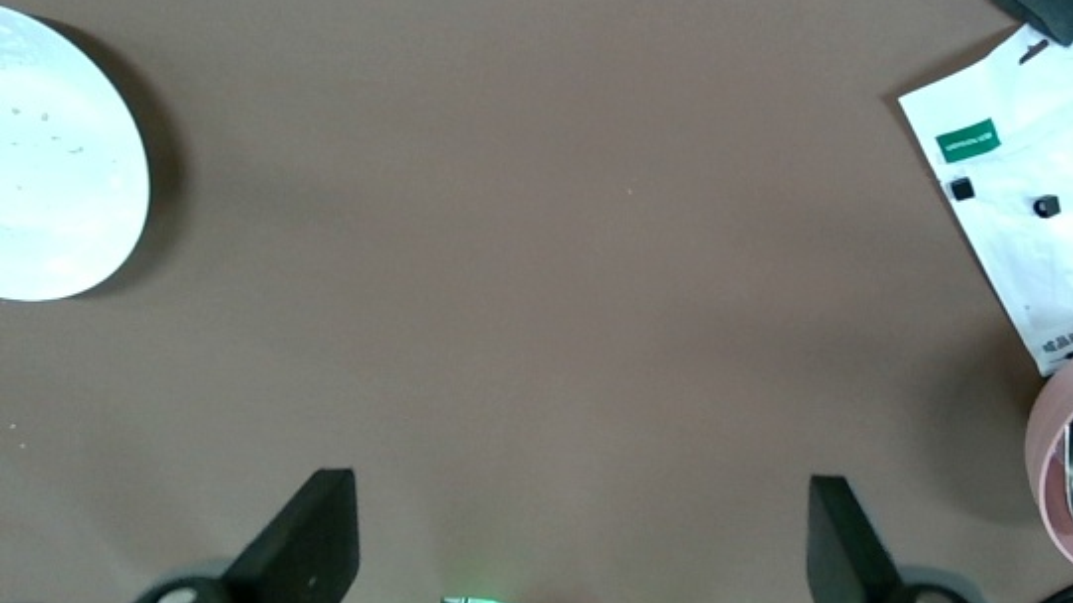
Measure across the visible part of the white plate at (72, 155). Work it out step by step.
True size ≈ 18.8 cm
Opposite edges: (74, 46), (74, 294)
Size in the image = 294 - 46 = 248 px
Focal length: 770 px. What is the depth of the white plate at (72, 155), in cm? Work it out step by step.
Depth = focal length · true size / size in the image = 770 · 18.8 / 248 = 58.4 cm
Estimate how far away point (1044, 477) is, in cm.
54.0
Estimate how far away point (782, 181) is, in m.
0.580
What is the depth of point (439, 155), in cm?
58.2
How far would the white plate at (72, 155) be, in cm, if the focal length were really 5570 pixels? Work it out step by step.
Depth = focal length · true size / size in the image = 5570 · 18.8 / 248 = 422.2 cm
